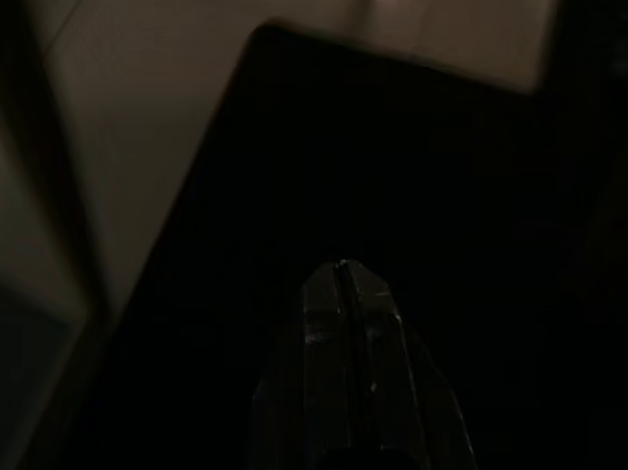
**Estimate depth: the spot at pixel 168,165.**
776 millimeters

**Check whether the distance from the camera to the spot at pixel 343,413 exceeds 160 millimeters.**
No

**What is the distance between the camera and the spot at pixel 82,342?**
647 millimeters

